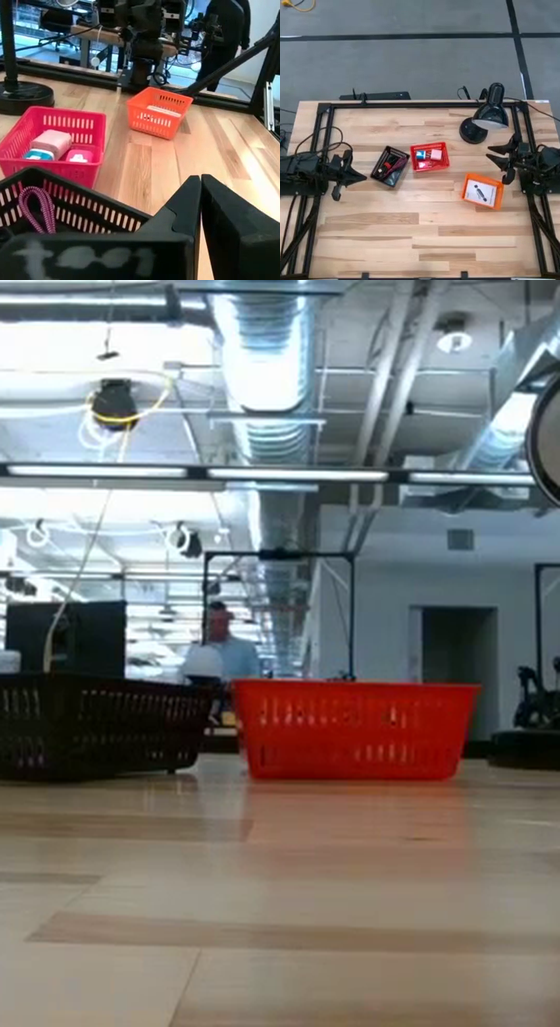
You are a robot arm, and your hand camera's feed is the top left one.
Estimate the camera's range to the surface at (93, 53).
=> Approx. 102.5 in.
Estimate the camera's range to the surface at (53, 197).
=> Approx. 11.2 in.
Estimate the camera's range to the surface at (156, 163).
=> Approx. 16.8 in.
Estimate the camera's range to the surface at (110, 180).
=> Approx. 14.6 in.
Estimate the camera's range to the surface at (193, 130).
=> Approx. 22.7 in.
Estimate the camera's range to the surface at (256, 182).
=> Approx. 16.3 in.
